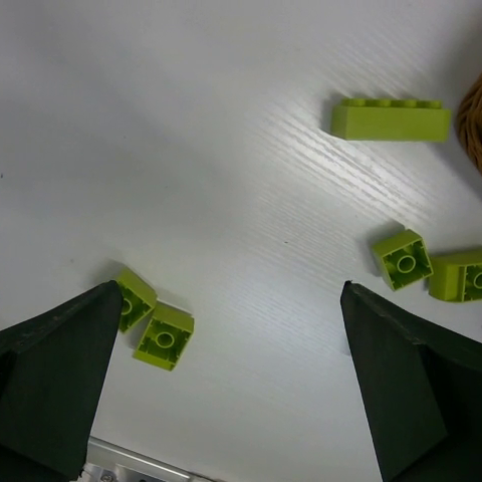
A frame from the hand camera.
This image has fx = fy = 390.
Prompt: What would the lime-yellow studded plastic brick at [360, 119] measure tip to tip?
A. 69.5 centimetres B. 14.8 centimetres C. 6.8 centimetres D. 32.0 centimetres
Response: C

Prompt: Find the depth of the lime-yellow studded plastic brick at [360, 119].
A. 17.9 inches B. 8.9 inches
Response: B

